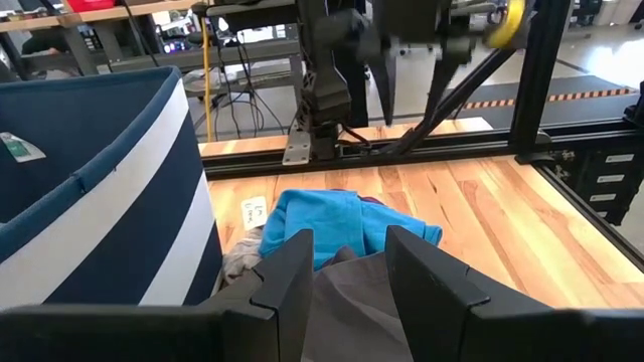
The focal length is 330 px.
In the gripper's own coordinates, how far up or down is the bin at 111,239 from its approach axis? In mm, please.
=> Down 32 millimetres.
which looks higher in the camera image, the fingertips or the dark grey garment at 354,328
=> The fingertips.
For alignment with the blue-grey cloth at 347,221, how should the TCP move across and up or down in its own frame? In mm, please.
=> Right 16 millimetres and down 116 millimetres.
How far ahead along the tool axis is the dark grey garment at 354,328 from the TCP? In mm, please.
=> 113 millimetres.
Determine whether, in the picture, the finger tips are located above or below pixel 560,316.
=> Above.
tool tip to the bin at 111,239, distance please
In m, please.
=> 0.141 metres.
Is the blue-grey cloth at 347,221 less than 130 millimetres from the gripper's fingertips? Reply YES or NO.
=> NO.
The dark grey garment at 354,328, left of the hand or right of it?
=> Right.
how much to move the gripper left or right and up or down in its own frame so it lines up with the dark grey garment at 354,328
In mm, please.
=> Right 14 millimetres and down 146 millimetres.
